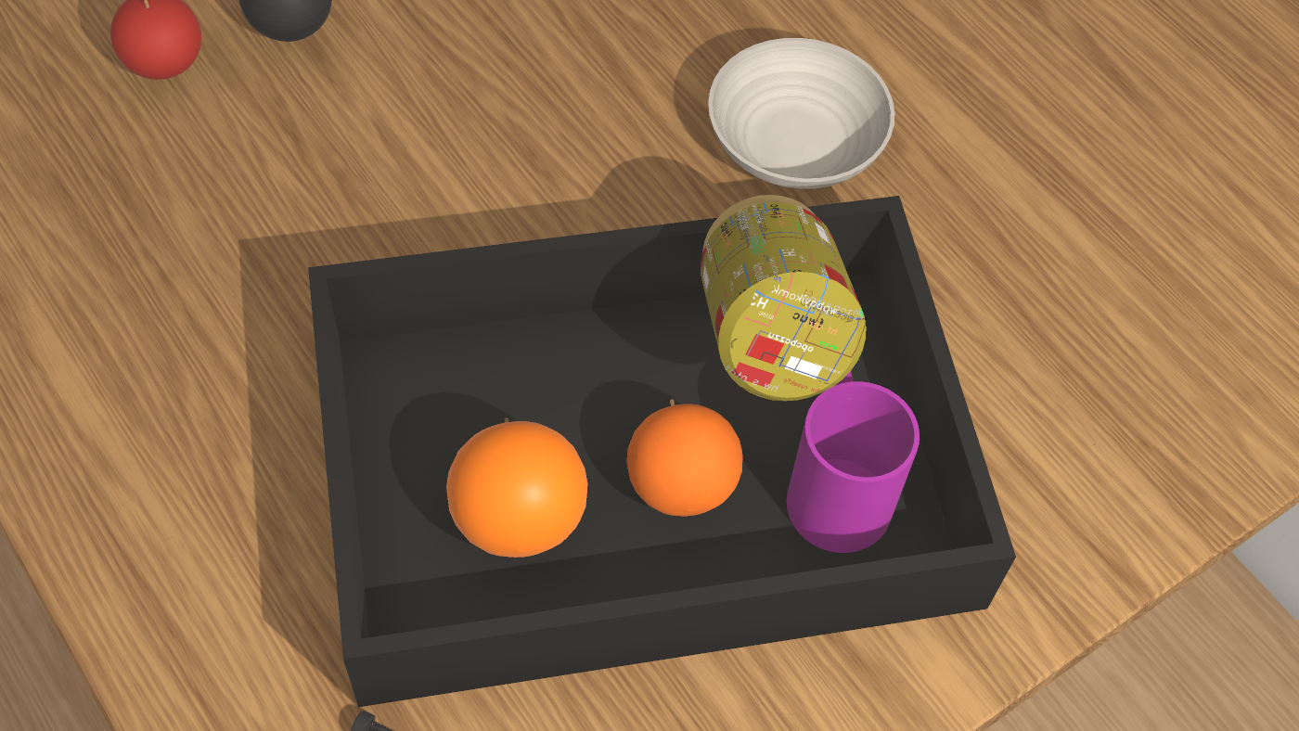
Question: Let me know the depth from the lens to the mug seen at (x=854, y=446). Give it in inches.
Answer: 40.3

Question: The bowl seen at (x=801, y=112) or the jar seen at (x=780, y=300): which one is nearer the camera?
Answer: jar

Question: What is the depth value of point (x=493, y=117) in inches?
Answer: 46.5

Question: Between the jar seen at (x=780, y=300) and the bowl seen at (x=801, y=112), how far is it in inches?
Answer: 12.2

